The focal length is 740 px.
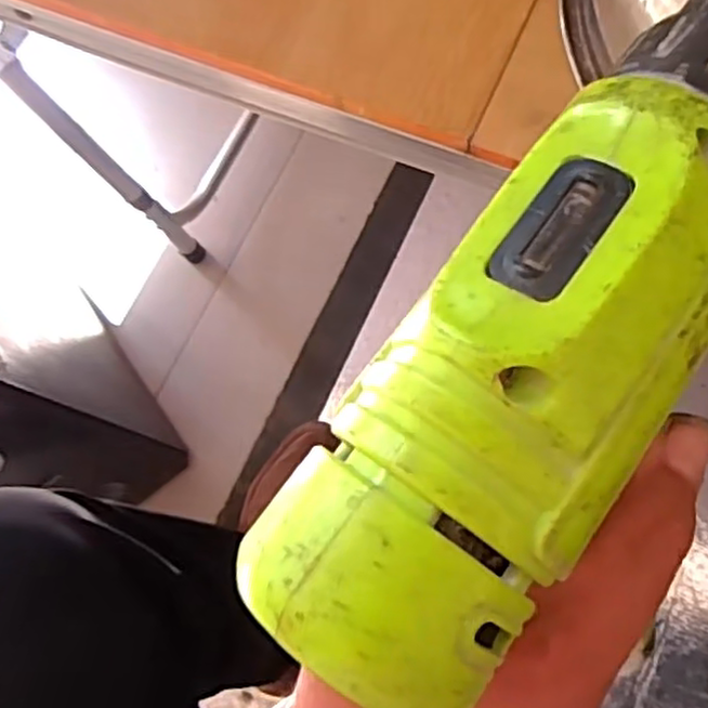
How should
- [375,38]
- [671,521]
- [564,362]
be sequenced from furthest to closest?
[375,38], [671,521], [564,362]

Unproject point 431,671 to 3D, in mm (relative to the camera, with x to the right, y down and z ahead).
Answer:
(12, 46, 110)

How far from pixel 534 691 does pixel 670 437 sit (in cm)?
6.0

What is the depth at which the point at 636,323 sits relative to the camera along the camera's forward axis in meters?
0.113

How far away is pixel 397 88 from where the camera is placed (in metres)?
0.324

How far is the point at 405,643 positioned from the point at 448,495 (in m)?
0.022

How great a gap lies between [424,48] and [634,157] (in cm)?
23.4

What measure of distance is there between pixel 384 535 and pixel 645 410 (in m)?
0.048

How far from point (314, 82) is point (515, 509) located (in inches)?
10.29

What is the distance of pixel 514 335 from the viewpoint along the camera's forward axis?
0.369ft

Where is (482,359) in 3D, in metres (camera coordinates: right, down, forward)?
(0.020, 0.001, 0.112)

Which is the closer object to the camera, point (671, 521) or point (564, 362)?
point (564, 362)

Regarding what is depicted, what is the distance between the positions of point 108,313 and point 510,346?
87.0 centimetres

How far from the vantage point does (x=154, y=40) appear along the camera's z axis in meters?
0.357

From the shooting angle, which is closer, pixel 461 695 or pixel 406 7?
pixel 461 695

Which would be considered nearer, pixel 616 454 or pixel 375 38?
pixel 616 454

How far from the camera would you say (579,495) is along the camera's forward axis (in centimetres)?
11.5

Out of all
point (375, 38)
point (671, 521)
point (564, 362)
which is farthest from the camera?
point (375, 38)

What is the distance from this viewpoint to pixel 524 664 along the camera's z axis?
14.7cm

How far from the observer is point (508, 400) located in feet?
0.369

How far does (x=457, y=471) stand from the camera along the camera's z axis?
113mm

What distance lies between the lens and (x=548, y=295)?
115 millimetres

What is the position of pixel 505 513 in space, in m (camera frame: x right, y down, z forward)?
(0.024, 0.025, 0.113)
